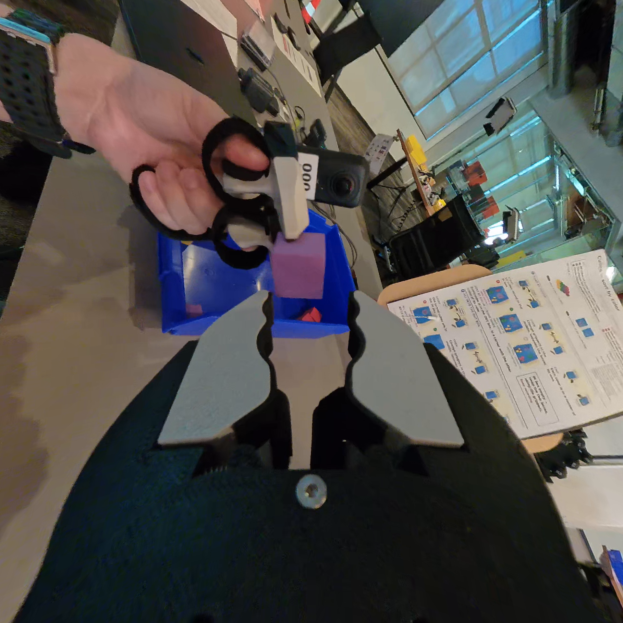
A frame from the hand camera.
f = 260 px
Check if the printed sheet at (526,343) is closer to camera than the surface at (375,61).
yep
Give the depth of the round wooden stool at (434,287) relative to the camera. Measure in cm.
52.5 centimeters or so.
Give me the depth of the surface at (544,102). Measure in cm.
462.3 centimeters from the camera.
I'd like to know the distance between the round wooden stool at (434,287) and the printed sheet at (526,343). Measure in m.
Looks like 0.184 meters.
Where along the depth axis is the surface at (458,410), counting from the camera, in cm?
7.0 centimeters from the camera.
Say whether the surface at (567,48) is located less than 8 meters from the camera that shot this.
yep
